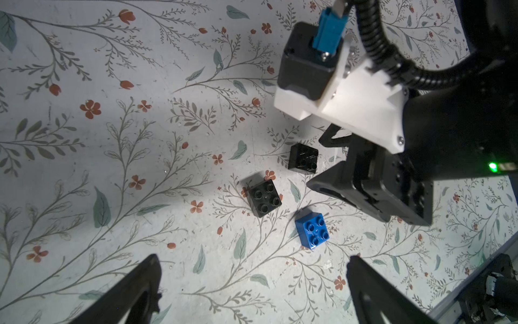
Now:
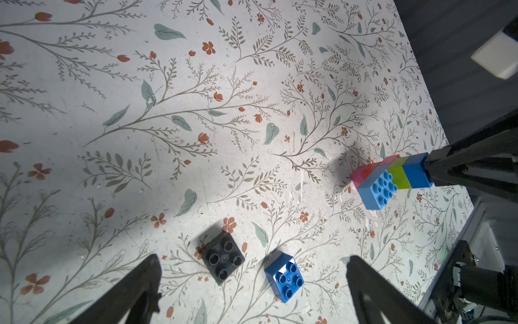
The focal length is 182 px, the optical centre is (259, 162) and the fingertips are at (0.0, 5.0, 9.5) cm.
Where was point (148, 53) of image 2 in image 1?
[220, 28]
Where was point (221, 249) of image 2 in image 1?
[264, 189]
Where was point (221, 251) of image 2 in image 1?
[264, 191]
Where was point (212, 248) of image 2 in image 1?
[256, 187]
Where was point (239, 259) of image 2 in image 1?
[277, 201]
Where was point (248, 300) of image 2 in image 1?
[279, 242]
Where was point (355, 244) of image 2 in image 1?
[380, 224]
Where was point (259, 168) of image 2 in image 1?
[298, 135]
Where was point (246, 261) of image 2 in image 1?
[280, 209]
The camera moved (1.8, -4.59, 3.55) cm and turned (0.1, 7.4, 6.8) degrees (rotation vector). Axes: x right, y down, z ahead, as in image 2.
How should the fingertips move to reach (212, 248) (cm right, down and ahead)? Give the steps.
Match in image 1: (256, 187)
Lens distortion: small
Without the rotation = (256, 187) rotated by (-0.1, -7.4, -6.8) degrees = (235, 189)
Shift in y = 189 - 248 = -59 px
Pixels from centre = 189 - 162 = 27 px
Depth = (focal length · move down - pixels from centre · move ahead) / shift = (182 · (-4.59) - 27 · 3.55) / (-59) = (-835.38 - 95.85) / (-59) = -931.23 / (-59) = 15.8 cm
Right of the camera ≈ -4.1 cm
Down from the camera ≈ 7.0 cm
From the fingertips = (right, down, depth) - fingertips = (-4.1, 7.0, 15.8) - (0.0, 5.0, 9.5) = (-4.1, 2.0, 6.3) cm
Between the fingers? no
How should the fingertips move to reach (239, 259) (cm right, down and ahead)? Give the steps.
Match in image 1: (277, 201)
Lens distortion: small
Without the rotation = (277, 201) rotated by (-0.1, -7.4, -6.8) degrees = (258, 200)
Shift in y = 200 - 259 = -59 px
Pixels from centre = 200 - 162 = 38 px
Depth = (focal length · move down - pixels from centre · move ahead) / shift = (182 · (-4.59) - 38 · 3.55) / (-59) = (-835.38 - 134.9) / (-59) = -970.28 / (-59) = 16.4 cm
Right of the camera ≈ -1.8 cm
Down from the camera ≈ 8.2 cm
From the fingertips = (right, down, depth) - fingertips = (-1.8, 8.2, 16.4) - (0.0, 5.0, 9.5) = (-1.8, 3.2, 6.9) cm
Between the fingers? no
